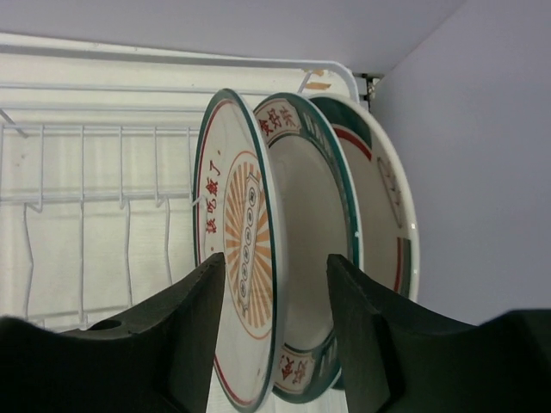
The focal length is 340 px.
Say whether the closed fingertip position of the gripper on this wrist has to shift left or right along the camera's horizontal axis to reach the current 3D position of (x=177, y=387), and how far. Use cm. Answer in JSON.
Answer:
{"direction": "left", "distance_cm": 2.1}

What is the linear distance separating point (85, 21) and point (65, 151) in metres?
0.12

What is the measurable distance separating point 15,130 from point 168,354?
1.070 feet

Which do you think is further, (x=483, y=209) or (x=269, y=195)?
(x=483, y=209)

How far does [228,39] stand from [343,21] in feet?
0.38

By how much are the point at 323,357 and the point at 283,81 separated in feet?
0.96

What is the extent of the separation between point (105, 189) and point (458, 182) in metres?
0.33

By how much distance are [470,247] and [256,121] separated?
243 millimetres

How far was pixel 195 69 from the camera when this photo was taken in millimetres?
348

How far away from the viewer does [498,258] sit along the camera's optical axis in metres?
0.27

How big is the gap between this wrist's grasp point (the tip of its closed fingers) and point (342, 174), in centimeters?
5.0

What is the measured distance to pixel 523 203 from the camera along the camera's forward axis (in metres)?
0.25

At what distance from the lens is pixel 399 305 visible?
0.283 ft

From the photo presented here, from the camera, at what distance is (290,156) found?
22.1 centimetres

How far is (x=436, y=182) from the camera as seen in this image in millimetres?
339

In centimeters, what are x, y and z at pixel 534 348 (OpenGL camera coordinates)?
(2.5, -1.4, -3.3)

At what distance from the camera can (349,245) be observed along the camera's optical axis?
0.495ft

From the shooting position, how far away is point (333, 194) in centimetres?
17.7

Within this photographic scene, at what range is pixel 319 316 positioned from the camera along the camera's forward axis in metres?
0.19

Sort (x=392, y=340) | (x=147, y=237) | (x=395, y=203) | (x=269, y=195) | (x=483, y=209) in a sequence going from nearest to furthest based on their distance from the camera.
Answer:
1. (x=392, y=340)
2. (x=269, y=195)
3. (x=395, y=203)
4. (x=483, y=209)
5. (x=147, y=237)

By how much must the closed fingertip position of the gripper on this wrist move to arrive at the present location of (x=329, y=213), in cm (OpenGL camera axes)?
(2.9, 2.1, -3.3)

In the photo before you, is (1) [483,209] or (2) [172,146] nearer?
(1) [483,209]

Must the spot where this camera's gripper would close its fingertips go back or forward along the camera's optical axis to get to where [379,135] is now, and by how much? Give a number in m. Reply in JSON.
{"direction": "forward", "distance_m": 0.020}

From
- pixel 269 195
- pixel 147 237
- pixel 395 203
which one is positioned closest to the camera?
pixel 269 195

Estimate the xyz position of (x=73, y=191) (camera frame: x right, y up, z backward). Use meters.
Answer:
(-0.186, 0.016, -0.303)

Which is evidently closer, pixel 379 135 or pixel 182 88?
pixel 379 135

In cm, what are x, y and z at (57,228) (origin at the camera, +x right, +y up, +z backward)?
(-19.6, -1.7, -29.5)
